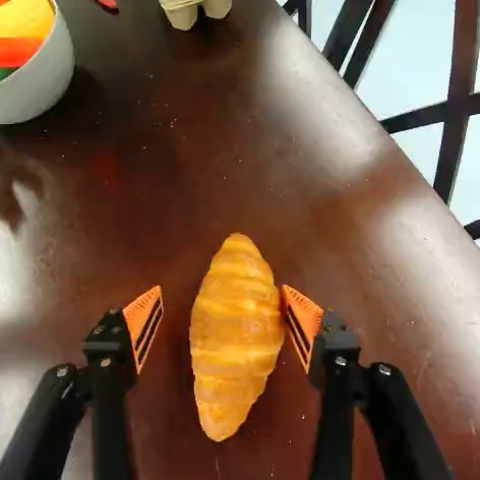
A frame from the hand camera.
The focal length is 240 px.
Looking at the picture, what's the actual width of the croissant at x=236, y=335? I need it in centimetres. roughly 6.5cm
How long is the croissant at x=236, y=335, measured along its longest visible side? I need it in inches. roughly 5.5in
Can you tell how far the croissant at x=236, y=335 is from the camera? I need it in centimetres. roughly 15.6cm
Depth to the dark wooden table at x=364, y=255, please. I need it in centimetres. roughly 20.2cm
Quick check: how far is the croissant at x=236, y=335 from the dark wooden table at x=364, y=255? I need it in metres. roughly 0.130m
